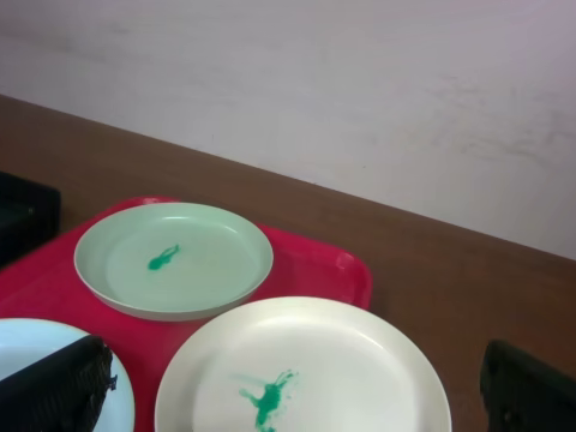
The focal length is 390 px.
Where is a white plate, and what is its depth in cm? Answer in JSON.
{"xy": [351, 376], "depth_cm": 30.1}
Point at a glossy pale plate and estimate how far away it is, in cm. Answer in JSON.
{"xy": [174, 257], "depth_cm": 40.5}
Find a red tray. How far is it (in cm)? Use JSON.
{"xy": [36, 289], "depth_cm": 33.2}
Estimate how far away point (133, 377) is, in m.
0.277
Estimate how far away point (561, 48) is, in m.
0.473
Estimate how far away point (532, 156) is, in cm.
52.9
